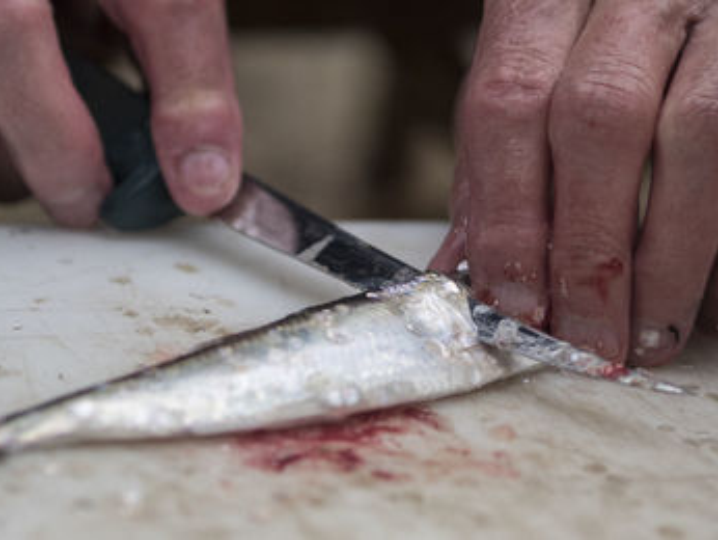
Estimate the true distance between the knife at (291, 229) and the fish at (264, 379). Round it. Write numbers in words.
nine centimetres
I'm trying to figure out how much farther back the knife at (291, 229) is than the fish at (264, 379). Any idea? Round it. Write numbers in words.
eight centimetres
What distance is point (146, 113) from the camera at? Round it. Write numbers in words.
forty-one centimetres
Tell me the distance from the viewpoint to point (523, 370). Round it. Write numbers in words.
thirty-four centimetres
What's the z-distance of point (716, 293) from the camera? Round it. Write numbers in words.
thirty-six centimetres
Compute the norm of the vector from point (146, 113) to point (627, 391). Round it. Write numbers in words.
sixteen centimetres
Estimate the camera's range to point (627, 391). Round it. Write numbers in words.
thirty-four centimetres
